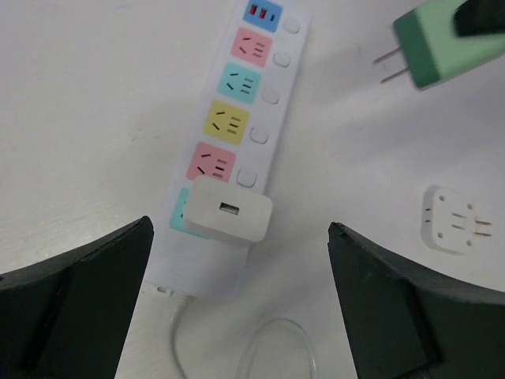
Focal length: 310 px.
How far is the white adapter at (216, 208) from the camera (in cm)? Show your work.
True span ≈ 5.3 cm
Endpoints: (188, 199), (267, 226)
Span in pixels = √((267 - 188)² + (226 - 199)²) = 83 px
Depth = focal length · true span / span in pixels = 310 · 5.3 / 83 = 19.8 cm
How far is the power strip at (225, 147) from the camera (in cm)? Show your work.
True span ≈ 7.1 cm
Endpoints: (192, 138), (272, 160)
Span in pixels = √((272 - 192)² + (160 - 138)²) = 83 px
Depth = focal length · true span / span in pixels = 310 · 7.1 / 83 = 26.5 cm
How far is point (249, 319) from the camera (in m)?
0.265
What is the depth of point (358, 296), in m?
0.108
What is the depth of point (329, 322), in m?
0.281
